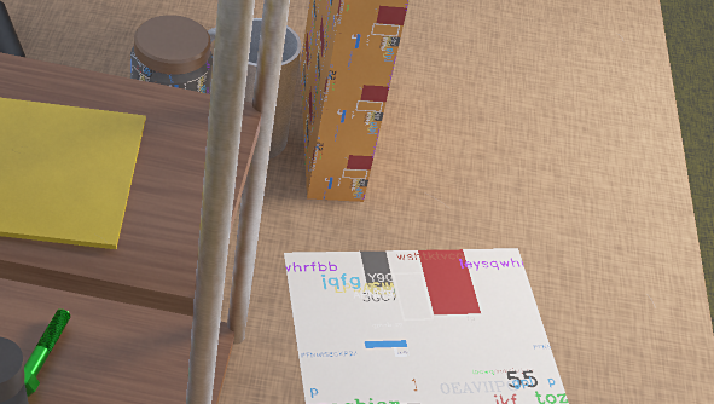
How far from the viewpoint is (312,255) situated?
38.54 inches

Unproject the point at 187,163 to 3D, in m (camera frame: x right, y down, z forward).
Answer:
(-0.102, -0.023, 0.686)

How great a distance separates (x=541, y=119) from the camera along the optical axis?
1.15m

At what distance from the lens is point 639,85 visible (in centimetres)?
121.1

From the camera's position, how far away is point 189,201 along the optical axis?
665 millimetres

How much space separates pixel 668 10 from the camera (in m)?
2.42

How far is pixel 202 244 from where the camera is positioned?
1.892ft

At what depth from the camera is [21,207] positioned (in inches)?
25.11

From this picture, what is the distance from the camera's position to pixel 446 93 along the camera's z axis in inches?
45.44

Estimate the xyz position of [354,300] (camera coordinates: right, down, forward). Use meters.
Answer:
(-0.002, 0.082, 0.952)

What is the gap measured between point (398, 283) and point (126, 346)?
238 mm
